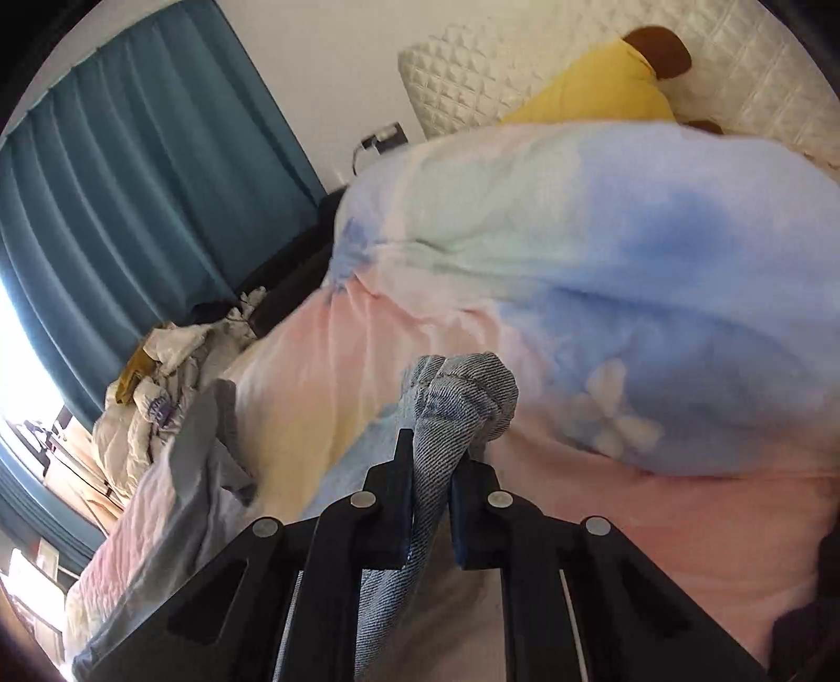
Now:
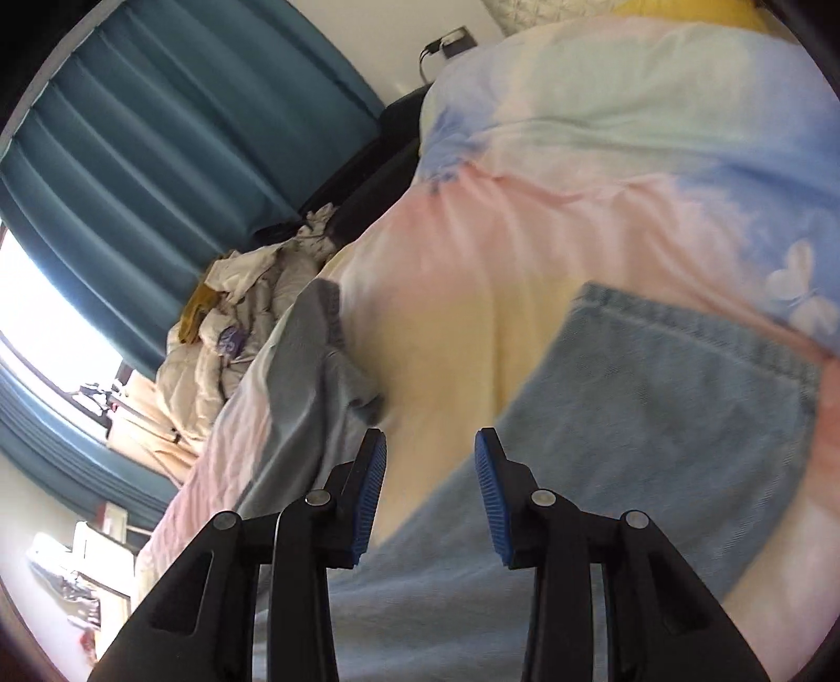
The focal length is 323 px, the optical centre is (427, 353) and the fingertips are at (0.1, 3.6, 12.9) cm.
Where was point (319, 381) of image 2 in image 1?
[204, 467]
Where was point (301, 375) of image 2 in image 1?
[193, 460]
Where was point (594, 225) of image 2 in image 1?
[431, 349]
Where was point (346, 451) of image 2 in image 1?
[227, 525]
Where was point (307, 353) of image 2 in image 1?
[198, 443]
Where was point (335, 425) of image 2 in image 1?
[213, 504]
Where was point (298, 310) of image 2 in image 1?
[195, 407]
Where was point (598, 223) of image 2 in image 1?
[432, 349]
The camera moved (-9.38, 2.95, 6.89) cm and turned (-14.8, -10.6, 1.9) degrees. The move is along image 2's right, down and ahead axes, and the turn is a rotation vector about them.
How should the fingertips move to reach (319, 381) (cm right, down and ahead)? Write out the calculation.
Same point in image 1: (204, 467)
Lens distortion: too large to triangulate
Depth ≈ 28.9 cm
Right of the camera ≈ -10.1 cm
Down from the camera ≈ 2.6 cm
Offset = (right, down, depth) − fingertips = (-10.1, 2.6, 28.9) − (0.1, 3.6, 12.9) = (-10.2, -1.0, 16.0) cm
Between the fingers? no
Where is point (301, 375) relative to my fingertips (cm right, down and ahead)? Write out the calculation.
Same point in image 1: (193, 460)
Lens distortion: too large to triangulate
Depth ≈ 28.9 cm
Right of the camera ≈ -11.9 cm
Down from the camera ≈ 2.2 cm
Offset = (right, down, depth) − fingertips = (-11.9, 2.2, 28.9) − (0.1, 3.6, 12.9) = (-12.0, -1.4, 16.0) cm
Between the fingers? no
